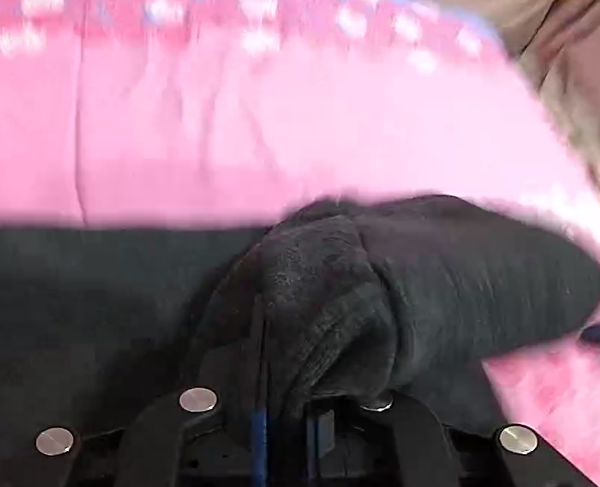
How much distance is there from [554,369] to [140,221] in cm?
29.3

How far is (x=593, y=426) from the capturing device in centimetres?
27.6

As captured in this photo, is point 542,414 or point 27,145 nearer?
point 27,145

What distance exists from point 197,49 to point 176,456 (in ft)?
1.034

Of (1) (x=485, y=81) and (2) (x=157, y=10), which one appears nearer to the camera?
(2) (x=157, y=10)

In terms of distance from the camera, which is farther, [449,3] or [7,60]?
[449,3]

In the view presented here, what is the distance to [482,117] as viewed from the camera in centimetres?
44.4

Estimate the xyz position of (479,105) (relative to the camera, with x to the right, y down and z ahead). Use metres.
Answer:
(0.196, -0.144, 0.456)

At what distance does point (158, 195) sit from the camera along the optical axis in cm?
24.1

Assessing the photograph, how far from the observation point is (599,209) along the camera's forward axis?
0.458 metres

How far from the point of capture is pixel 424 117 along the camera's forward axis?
0.393 meters

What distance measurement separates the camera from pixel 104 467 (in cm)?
6.8

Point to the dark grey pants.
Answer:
(48, 328)

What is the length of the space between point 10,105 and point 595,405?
0.457m

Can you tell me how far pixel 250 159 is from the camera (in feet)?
0.925

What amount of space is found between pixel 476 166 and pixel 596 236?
0.176m

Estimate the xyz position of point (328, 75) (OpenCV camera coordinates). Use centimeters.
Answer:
(2.4, -14.0, 36.8)

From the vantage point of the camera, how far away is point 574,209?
0.432 m
